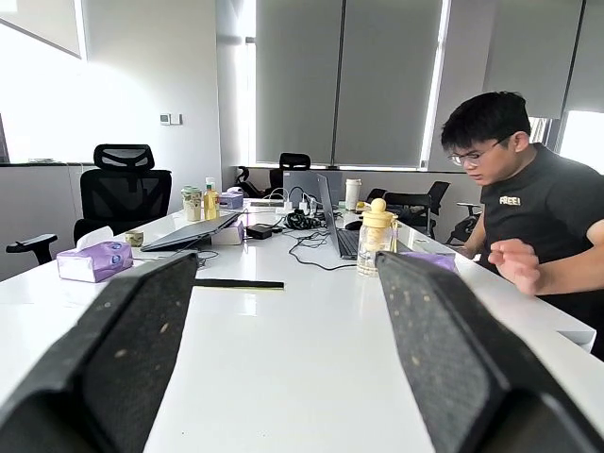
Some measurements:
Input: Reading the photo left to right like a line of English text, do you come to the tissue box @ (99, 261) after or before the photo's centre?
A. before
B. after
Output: A
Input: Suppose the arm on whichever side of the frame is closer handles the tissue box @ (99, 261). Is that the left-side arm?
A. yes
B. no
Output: A
